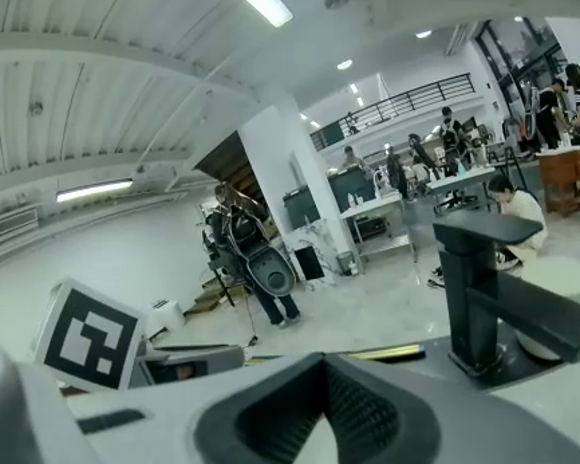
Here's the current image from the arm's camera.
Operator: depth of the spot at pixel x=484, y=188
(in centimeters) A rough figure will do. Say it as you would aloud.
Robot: one hundred seventy-one centimetres
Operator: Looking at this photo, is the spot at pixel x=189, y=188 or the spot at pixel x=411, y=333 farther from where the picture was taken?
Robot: the spot at pixel x=189, y=188
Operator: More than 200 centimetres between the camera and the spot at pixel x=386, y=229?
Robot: yes
